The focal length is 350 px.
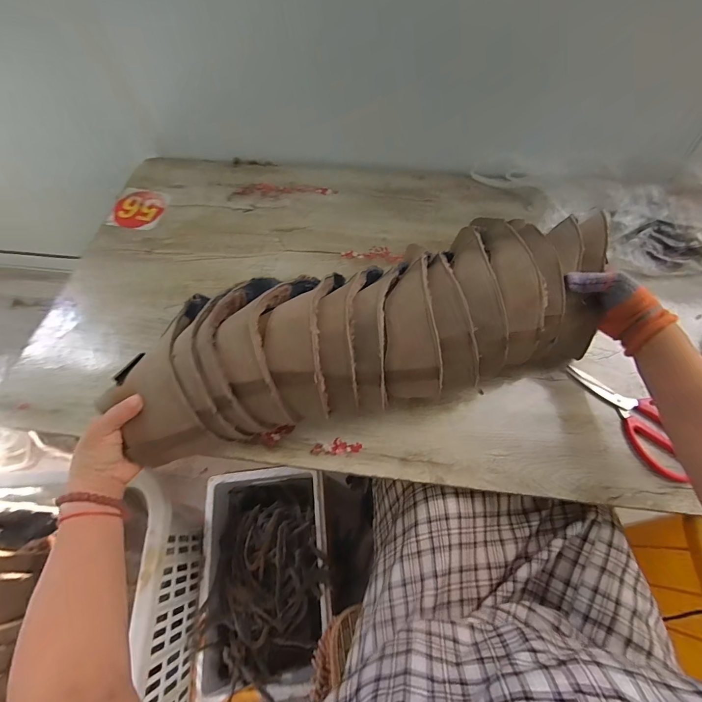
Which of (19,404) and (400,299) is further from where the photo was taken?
(19,404)

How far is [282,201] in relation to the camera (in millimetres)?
693

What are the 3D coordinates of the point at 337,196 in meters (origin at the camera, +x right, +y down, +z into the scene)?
(-0.027, -0.312, 0.698)

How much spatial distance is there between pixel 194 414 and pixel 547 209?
0.69 metres

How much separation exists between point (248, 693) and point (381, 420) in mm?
608

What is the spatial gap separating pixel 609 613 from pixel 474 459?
224 millimetres

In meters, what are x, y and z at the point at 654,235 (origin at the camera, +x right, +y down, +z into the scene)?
(0.500, -0.190, 0.571)

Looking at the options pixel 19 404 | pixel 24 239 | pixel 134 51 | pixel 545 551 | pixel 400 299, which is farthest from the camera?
pixel 24 239

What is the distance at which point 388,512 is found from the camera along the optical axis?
1.707ft

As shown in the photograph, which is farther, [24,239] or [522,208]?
[24,239]

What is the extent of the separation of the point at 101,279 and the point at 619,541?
0.88 meters

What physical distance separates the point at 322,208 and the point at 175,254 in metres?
0.29

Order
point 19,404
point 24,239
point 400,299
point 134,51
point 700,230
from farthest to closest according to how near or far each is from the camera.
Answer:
point 24,239 → point 134,51 → point 700,230 → point 19,404 → point 400,299

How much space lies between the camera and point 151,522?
534 millimetres

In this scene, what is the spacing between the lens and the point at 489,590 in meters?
0.42

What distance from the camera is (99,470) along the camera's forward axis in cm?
38.1

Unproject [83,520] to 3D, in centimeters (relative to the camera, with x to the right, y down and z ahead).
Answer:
(-26.7, 16.9, 34.6)

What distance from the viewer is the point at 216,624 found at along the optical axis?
0.72m

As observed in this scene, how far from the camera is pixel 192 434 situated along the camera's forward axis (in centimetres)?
39.4

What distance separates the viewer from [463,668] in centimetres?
26.9

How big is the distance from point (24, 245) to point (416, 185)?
1.78m

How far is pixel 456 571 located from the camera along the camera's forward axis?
0.42 metres

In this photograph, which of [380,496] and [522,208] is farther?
[522,208]
